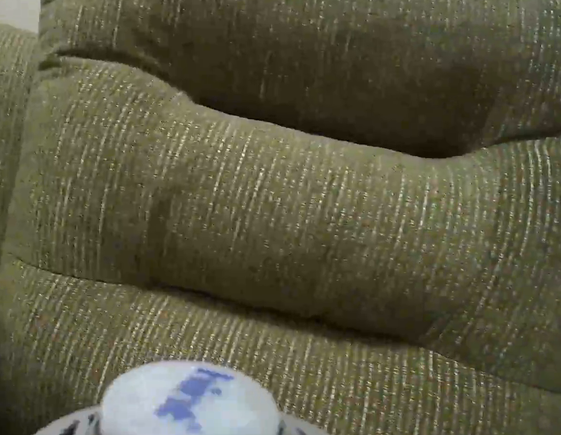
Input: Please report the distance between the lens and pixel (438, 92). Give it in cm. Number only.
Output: 50.1
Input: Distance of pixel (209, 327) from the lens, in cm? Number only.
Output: 45.2
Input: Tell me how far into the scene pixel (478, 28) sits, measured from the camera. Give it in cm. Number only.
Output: 48.6
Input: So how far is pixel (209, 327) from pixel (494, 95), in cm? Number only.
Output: 36.4
